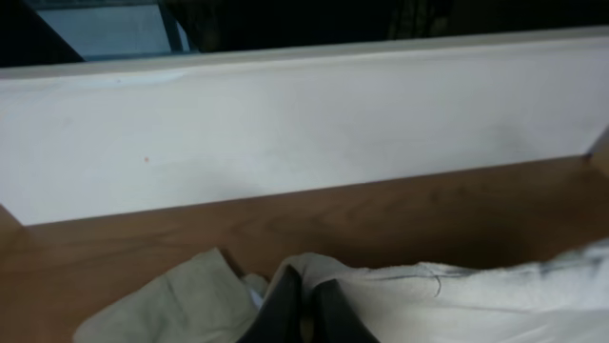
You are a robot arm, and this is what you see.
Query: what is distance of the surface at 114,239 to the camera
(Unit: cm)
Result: 74.7 cm
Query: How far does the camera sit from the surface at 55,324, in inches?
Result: 23.7 in
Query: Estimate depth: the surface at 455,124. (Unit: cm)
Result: 78.9 cm
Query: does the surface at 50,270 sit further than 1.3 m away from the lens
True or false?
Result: false
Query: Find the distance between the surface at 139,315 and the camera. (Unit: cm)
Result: 49.1 cm
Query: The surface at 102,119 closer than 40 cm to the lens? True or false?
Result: false
